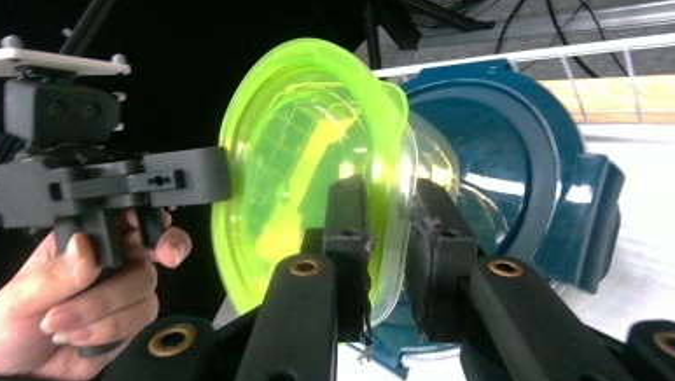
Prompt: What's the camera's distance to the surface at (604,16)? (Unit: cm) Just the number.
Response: 107.9

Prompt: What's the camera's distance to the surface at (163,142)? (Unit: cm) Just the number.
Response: 109.6

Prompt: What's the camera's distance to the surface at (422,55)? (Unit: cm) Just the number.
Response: 150.4

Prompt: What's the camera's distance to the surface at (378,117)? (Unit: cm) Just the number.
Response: 9.5

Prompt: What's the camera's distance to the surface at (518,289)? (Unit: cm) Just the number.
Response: 6.1

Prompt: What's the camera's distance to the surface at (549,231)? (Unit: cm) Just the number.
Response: 13.9

